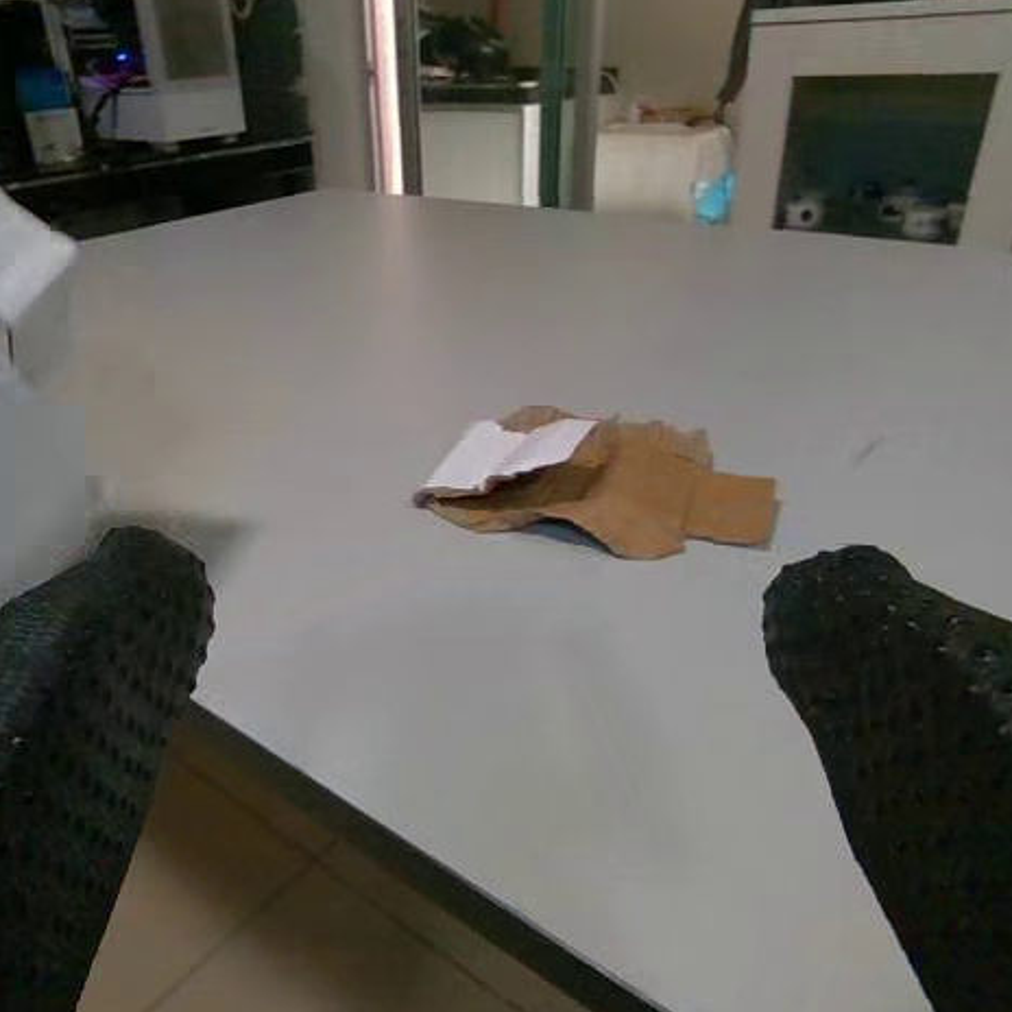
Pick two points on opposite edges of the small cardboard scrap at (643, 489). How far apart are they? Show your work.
Actual size ≈ 13.0 cm
Opposite edges: (450, 456), (775, 513)
Size in pixels = √((775 - 450)² + (513 - 456)²) = 330 px
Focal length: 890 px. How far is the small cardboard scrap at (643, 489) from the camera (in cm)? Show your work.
Depth = focal length · actual size / size in pixels = 890 · 13.0 / 330 = 35.1 cm
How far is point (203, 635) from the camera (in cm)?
10.1
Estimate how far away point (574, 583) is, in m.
0.293
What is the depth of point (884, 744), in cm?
8.1
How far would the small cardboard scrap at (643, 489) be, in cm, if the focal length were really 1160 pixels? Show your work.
Depth = focal length · actual size / size in pixels = 1160 · 13.0 / 330 = 45.7 cm
